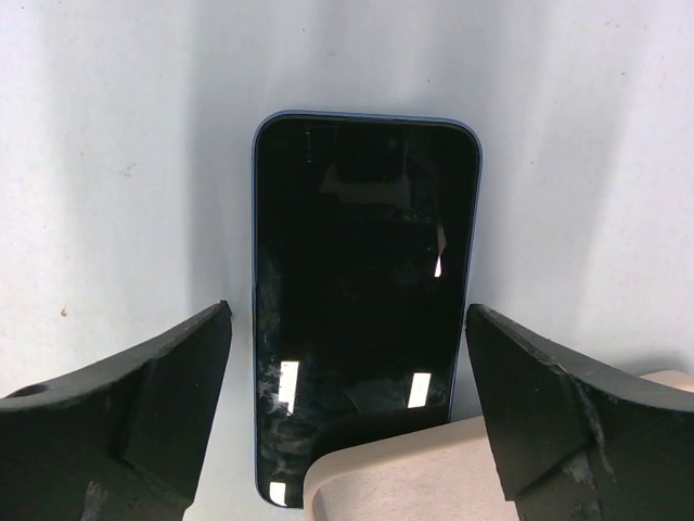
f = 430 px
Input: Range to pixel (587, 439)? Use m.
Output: Approx. 0.074 m
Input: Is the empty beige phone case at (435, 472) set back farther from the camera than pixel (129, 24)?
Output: Yes
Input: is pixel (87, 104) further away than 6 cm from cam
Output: Yes
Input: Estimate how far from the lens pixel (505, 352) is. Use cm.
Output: Approx. 11.2 cm
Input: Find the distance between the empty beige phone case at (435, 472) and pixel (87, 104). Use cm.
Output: Approx. 18.8 cm
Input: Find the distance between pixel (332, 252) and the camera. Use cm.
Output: Approx. 14.9 cm
